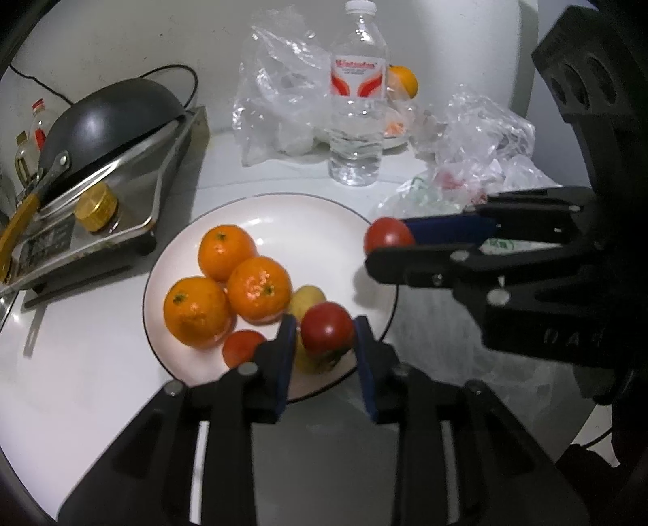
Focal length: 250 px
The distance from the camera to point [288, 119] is 27.8 cm.
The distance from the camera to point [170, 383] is 6.4 cm.
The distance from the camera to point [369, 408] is 7.0 cm.
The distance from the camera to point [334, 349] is 10.4 cm.
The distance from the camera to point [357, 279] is 17.6 cm.
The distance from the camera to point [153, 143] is 22.3 cm.
